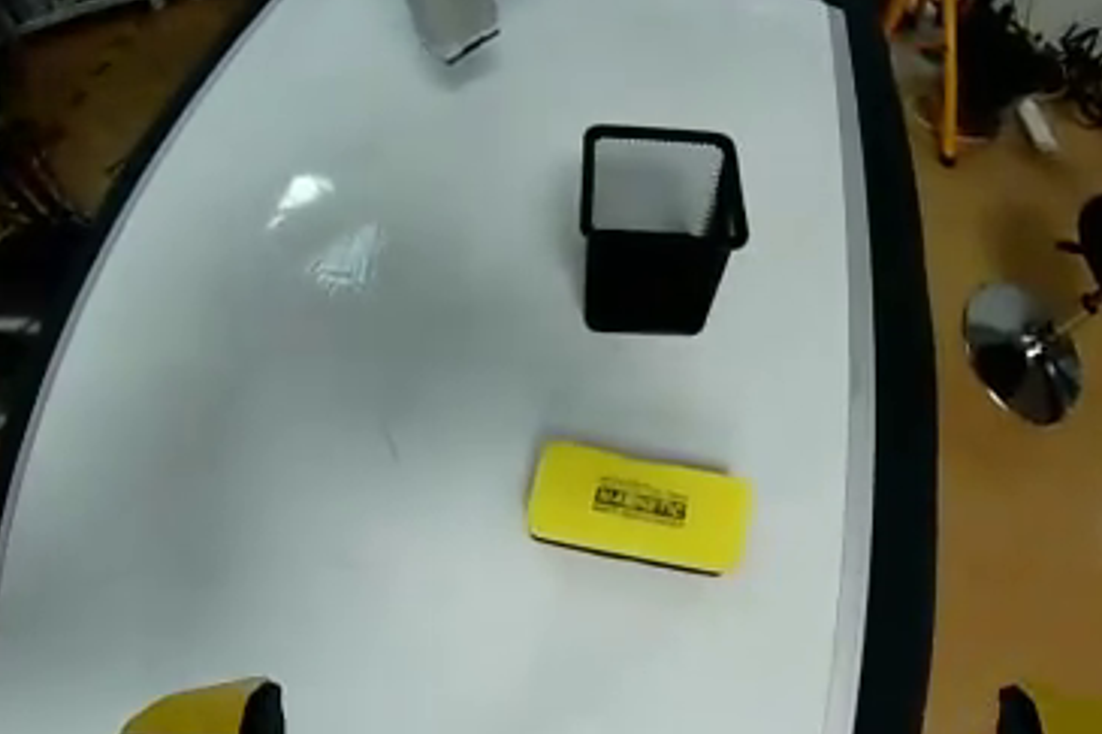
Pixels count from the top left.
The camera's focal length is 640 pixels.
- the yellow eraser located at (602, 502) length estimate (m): 0.109
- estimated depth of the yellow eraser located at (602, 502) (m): 0.314
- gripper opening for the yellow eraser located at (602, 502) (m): 0.047
